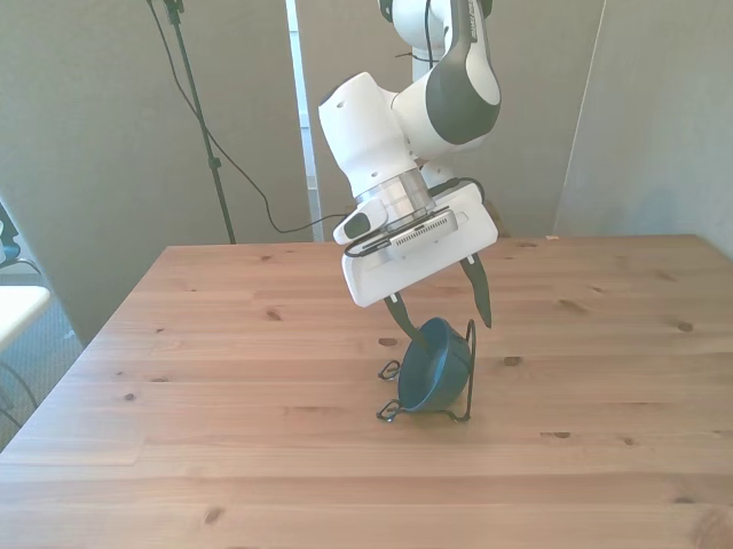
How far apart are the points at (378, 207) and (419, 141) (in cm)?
10.6
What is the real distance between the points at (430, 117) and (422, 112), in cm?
1.2
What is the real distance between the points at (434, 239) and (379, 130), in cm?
14.4
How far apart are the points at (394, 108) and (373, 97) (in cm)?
5.6
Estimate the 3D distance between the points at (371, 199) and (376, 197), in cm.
0.7
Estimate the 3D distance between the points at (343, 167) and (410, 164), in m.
0.081
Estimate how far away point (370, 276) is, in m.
0.548
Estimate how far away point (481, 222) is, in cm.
55.5
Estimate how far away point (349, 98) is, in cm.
50.9
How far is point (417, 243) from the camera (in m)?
0.550
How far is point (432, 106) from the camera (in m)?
0.515
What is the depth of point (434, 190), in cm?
56.0
